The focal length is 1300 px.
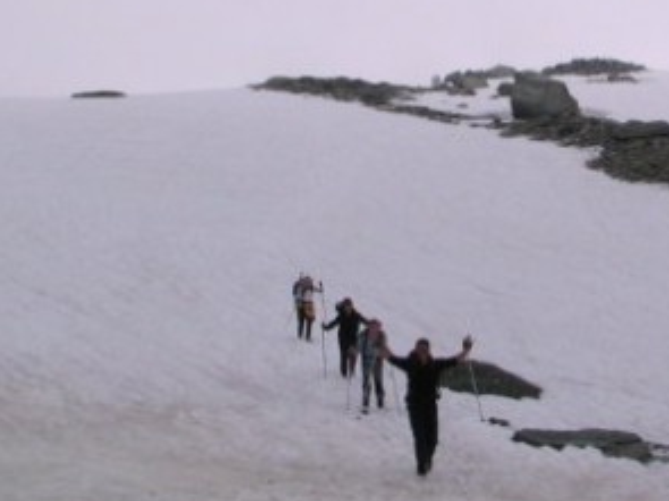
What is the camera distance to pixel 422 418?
1554 centimetres

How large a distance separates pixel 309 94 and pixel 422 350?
3624 centimetres

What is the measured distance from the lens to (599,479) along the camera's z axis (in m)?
15.7

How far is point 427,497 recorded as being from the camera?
1453 centimetres

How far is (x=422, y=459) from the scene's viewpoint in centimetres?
1564

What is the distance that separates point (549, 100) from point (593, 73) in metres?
20.7

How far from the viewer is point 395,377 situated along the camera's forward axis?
21.4 m

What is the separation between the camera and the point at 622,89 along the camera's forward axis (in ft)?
179

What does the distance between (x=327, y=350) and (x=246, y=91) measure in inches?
1162

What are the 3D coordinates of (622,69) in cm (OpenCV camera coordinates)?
(1494, -939, 6649)

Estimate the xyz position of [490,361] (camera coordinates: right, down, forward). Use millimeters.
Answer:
(2751, 1939, 22962)

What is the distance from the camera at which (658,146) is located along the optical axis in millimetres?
39214

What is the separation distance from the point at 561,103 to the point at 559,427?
2809cm

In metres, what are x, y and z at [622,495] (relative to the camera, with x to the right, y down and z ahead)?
(3.30, 2.80, 15.04)

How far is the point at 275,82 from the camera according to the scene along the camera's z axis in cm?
5376

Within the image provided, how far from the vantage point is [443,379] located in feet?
70.1
